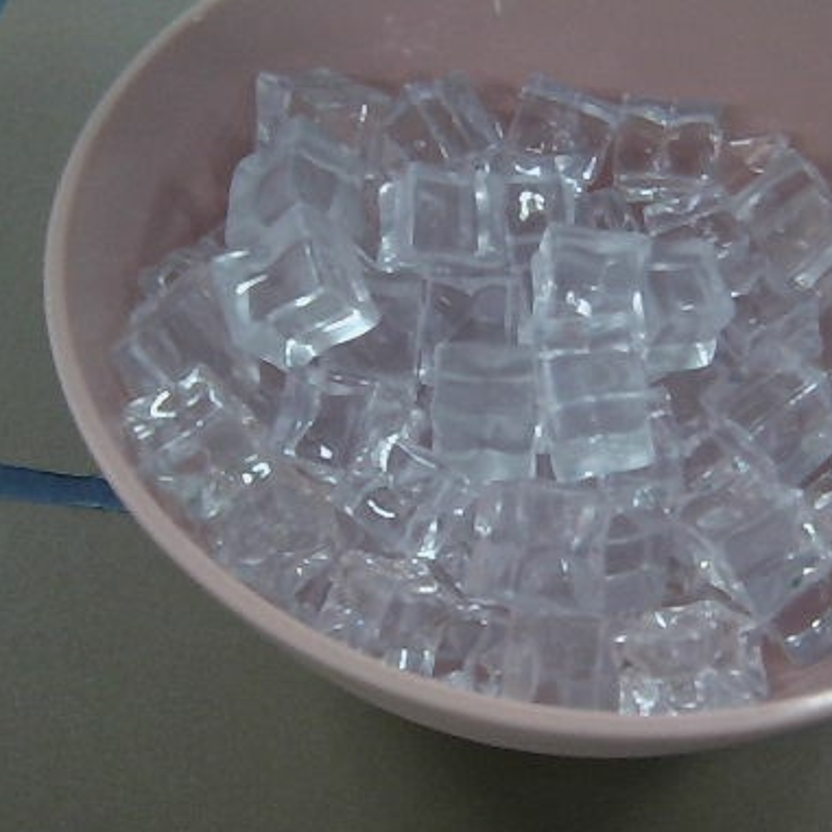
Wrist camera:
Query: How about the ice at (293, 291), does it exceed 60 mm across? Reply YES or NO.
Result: NO
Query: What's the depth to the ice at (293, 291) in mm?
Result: 203
